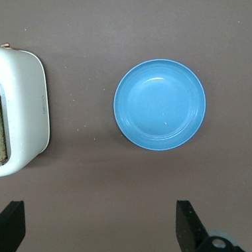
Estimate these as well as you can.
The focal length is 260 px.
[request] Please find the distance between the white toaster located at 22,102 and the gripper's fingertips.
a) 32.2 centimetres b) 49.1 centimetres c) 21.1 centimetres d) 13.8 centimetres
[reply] a
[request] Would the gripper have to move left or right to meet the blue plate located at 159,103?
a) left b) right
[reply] b
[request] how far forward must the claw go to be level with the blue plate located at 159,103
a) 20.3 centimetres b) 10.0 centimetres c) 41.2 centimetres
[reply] c
